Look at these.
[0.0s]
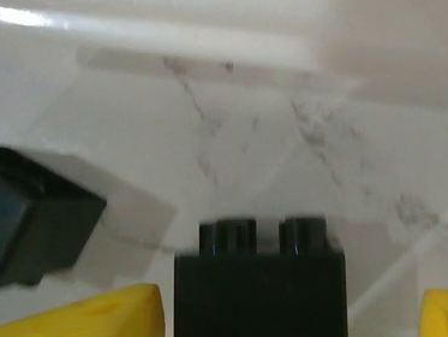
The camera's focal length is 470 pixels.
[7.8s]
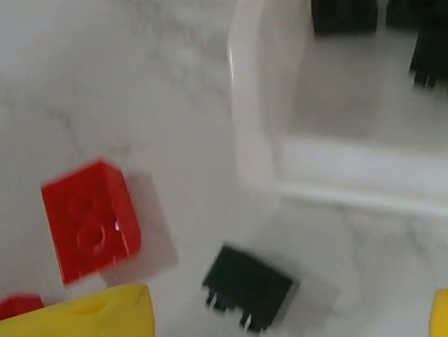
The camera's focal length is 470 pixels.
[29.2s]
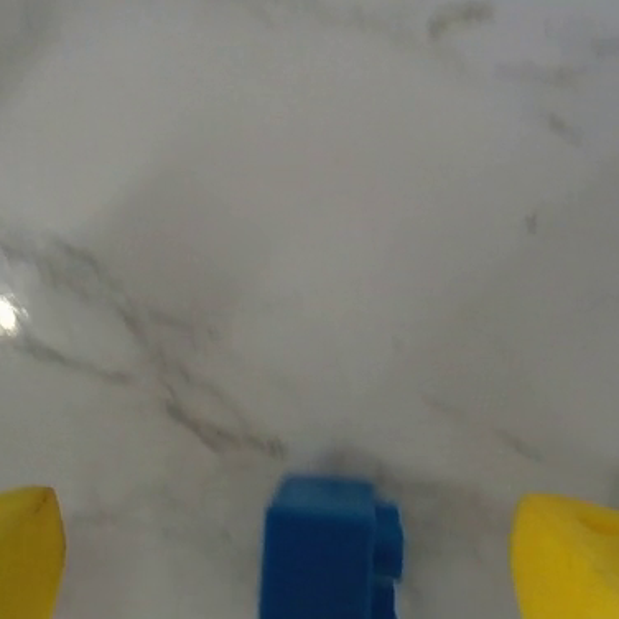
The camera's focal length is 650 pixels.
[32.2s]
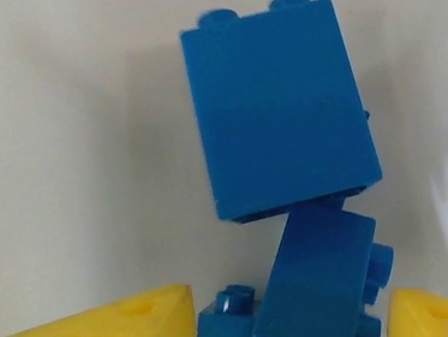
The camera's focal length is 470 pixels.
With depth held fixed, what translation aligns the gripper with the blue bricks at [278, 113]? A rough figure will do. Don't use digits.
Left zero centimetres, up four centimetres
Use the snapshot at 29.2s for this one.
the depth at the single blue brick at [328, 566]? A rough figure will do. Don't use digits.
Eleven centimetres
